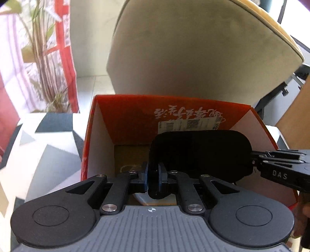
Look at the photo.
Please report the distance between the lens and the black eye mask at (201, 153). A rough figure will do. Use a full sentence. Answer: Seen from the camera, the black eye mask at (201, 153) lies at a depth of 7 in.
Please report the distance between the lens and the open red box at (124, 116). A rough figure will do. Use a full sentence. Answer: Seen from the camera, the open red box at (124, 116) lies at a depth of 9 in.
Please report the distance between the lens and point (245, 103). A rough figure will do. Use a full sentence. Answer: Seen from the camera, point (245, 103) lies at a depth of 13 in.
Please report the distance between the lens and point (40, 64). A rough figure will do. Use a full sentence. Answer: Seen from the camera, point (40, 64) lies at a depth of 13 in.
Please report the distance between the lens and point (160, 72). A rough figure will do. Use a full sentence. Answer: Seen from the camera, point (160, 72) lies at a depth of 9 in.
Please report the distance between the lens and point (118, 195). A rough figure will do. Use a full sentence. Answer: Seen from the camera, point (118, 195) lies at a depth of 3 in.
